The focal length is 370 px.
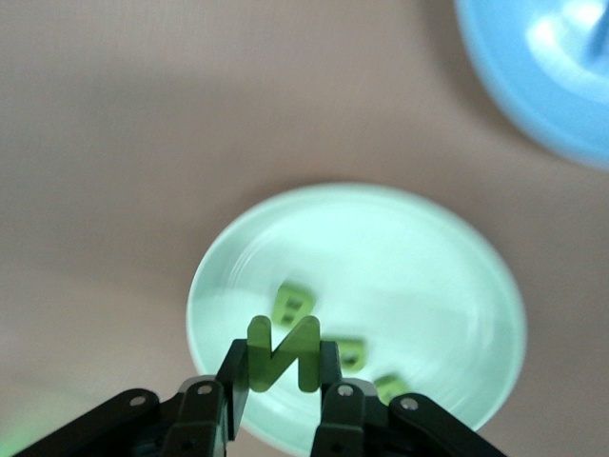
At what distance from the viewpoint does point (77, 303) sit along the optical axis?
0.275 meters

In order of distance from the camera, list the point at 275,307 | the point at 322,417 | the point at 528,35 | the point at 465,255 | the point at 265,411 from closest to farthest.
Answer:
1. the point at 322,417
2. the point at 528,35
3. the point at 465,255
4. the point at 275,307
5. the point at 265,411

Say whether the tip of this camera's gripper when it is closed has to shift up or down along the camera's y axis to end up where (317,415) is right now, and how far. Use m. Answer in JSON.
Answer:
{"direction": "down", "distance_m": 0.070}

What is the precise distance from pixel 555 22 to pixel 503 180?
0.075m

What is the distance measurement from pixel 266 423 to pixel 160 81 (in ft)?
0.776

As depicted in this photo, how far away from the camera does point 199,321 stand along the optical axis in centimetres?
23.7

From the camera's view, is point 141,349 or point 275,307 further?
point 141,349

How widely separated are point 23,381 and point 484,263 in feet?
1.233

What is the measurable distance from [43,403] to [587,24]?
45.8 cm

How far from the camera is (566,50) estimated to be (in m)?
0.167

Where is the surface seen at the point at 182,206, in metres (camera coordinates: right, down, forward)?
(-0.080, -0.017, 0.234)

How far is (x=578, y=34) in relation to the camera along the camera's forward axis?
16.6cm

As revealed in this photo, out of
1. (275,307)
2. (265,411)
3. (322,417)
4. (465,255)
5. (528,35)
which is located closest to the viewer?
(322,417)

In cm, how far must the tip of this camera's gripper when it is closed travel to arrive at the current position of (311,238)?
8.1

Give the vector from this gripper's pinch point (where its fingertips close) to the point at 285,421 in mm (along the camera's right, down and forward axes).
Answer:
(-5, 75, 102)

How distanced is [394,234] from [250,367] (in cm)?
10.9

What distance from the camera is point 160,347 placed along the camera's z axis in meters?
0.277

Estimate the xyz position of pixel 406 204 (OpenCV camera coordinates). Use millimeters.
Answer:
(56, -16, 208)

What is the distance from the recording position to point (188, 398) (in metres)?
0.113

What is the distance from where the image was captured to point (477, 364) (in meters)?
0.230

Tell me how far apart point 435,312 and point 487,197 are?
0.075 m

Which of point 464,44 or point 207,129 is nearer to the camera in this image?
point 464,44

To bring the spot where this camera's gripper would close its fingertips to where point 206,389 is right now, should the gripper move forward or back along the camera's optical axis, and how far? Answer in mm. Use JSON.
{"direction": "back", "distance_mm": 47}

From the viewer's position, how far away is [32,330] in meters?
0.292

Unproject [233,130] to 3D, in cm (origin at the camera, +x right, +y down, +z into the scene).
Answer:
(-4.3, -5.9, 21.2)

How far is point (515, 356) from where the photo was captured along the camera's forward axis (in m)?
0.215

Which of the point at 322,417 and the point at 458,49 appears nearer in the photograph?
the point at 322,417
